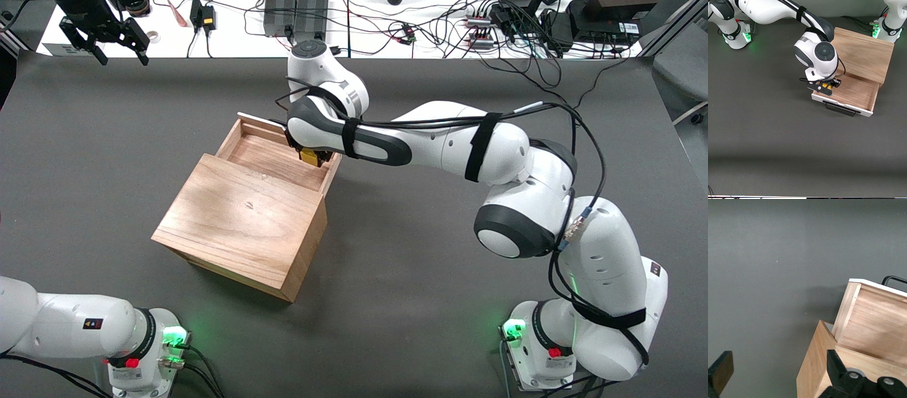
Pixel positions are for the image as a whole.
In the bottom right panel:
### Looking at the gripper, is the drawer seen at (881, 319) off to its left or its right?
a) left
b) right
b

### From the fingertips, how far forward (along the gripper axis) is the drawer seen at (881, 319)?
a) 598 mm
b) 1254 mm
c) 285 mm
c

